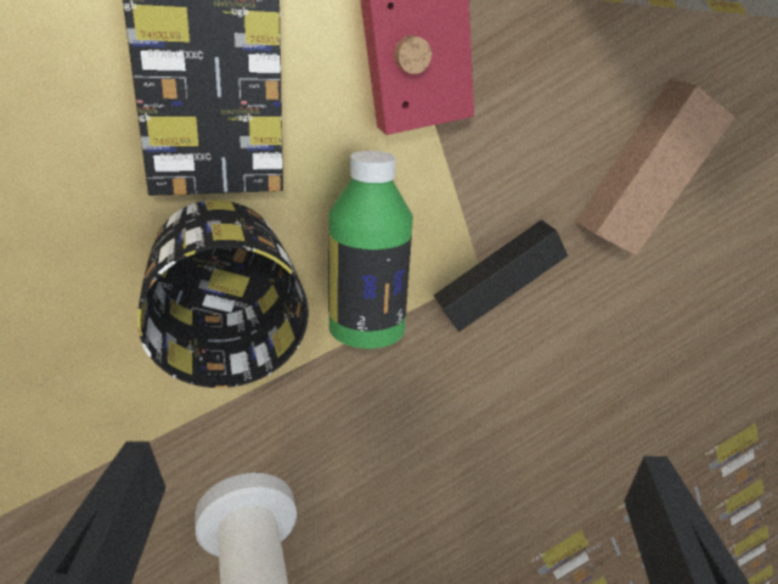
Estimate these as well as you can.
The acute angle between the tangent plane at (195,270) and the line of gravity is 90°.
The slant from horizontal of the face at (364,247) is 24°.
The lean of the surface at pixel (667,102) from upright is 0°.
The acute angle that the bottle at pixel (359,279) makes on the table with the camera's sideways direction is 87°.
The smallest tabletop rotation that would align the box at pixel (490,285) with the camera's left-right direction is 31°.
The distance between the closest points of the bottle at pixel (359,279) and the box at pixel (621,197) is 16.3 cm.
